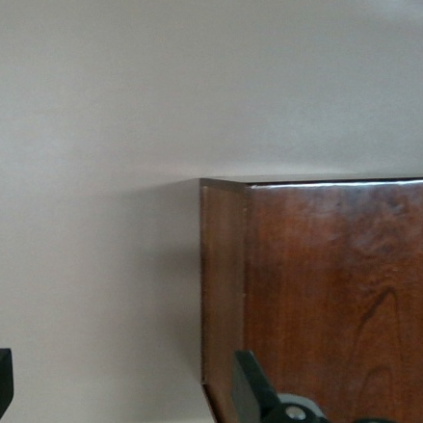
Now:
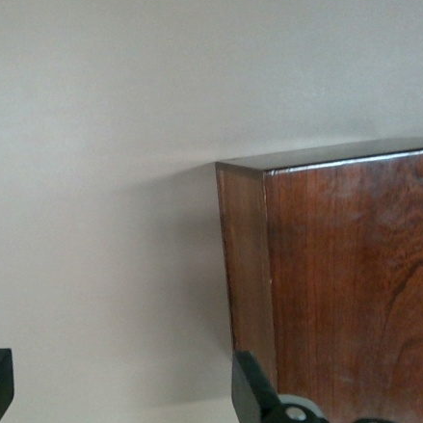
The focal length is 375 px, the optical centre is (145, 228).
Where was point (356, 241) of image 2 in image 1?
[330, 263]
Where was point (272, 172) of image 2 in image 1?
[253, 187]
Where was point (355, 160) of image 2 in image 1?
[333, 183]
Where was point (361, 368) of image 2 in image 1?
[327, 393]
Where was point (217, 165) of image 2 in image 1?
[201, 180]
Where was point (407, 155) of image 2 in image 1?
[382, 184]
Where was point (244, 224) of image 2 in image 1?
[222, 238]
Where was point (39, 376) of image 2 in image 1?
hidden
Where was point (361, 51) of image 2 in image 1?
[346, 88]
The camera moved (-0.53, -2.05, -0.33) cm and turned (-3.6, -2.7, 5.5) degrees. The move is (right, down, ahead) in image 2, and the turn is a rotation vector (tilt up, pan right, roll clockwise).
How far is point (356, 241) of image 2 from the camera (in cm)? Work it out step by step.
Same point in image 1: (330, 263)
Lens distortion: small
With the camera's turn undone = (330, 263) rotated by (3.6, 2.7, -5.5) degrees = (353, 221)
Parallax in y = 221 - 241 = -20 px
Pixels from centre = 221 - 228 = -7 px
Depth = (focal length * move down - pixels from centre * move ahead) / parallax = (375 * (-2.05) - (-7) * (-0.33)) / (-20) = (-768.75 - 2.31) / (-20) = -771.06 / (-20) = 38.6 cm
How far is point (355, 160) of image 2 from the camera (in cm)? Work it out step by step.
Same point in image 1: (333, 183)
Lens distortion: small
With the camera's turn undone = (333, 183) rotated by (3.6, 2.7, -5.5) degrees = (351, 138)
Parallax in y = 138 - 160 = -22 px
Pixels from centre = 138 - 228 = -90 px
Depth = (focal length * move down - pixels from centre * move ahead) / parallax = (375 * (-2.05) - (-90) * (-0.33)) / (-22) = (-768.75 - 29.7) / (-22) = -798.45 / (-22) = 36.3 cm
